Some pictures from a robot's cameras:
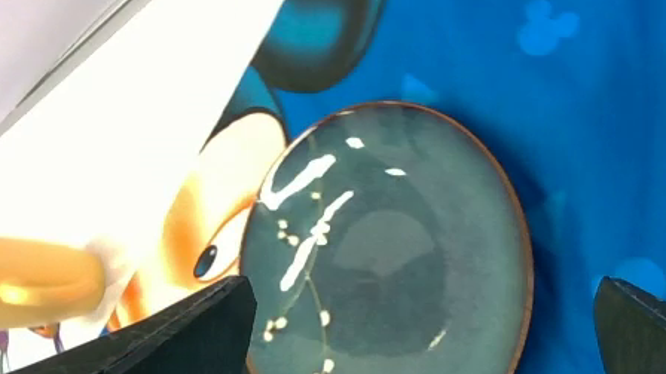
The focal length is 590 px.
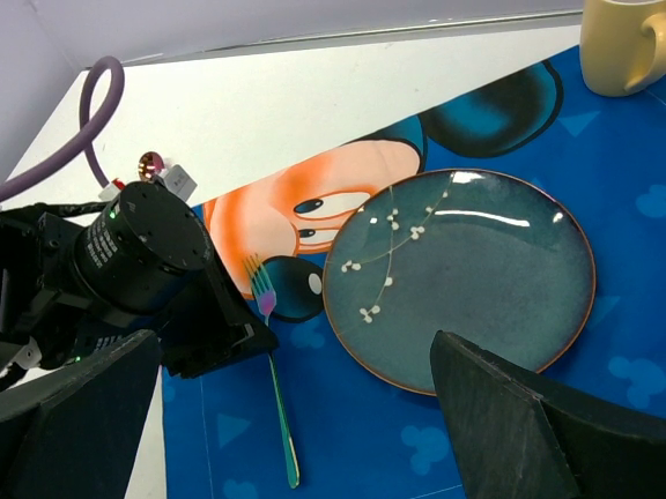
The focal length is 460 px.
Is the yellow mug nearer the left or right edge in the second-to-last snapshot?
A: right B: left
B
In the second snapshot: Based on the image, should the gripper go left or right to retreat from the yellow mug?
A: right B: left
B
